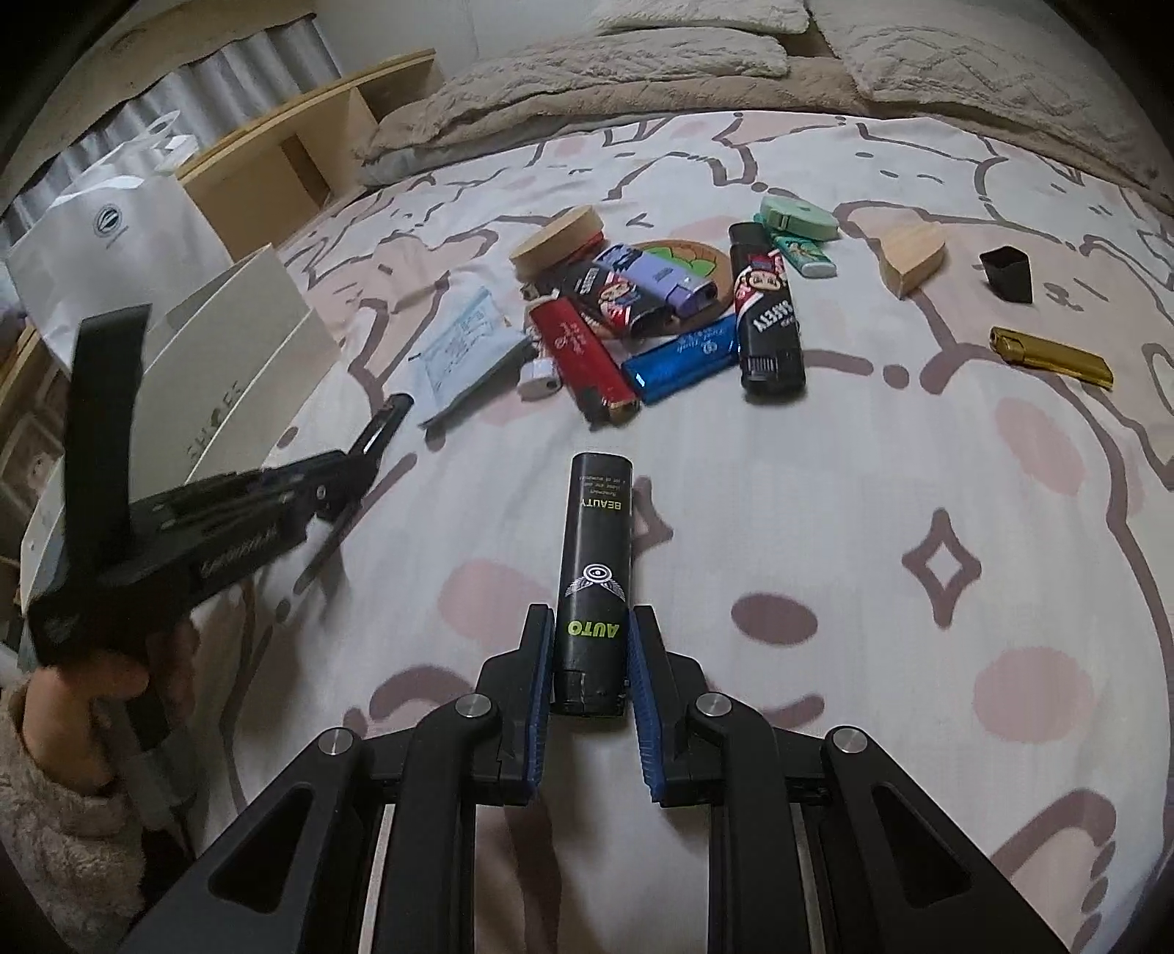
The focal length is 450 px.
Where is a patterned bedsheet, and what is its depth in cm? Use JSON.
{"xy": [931, 555], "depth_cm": 10.4}
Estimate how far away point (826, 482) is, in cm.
12.9
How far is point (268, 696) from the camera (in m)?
0.147
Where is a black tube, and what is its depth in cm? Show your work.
Pixel: (596, 541)
Edge pixels: (560, 582), (630, 586)
Size in pixels = sqrt((630 - 560)^2 + (586 - 582)^2) = 70 px
Physical size: about 1.8 cm
Distance from the camera = focal length * physical size / size in pixels = 450 * 1.8 / 70 = 11.6 cm
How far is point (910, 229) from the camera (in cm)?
17.4
